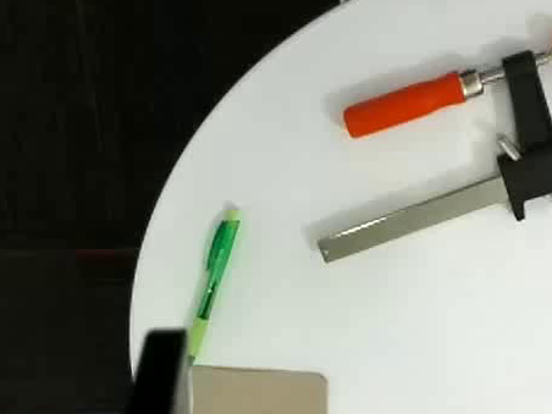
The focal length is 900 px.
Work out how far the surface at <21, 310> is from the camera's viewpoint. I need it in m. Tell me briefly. It's roughly 1.45 meters from the lens.
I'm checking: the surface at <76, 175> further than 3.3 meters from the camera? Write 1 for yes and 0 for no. 0
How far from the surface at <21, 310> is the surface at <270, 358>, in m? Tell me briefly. They're about 0.87 meters apart.
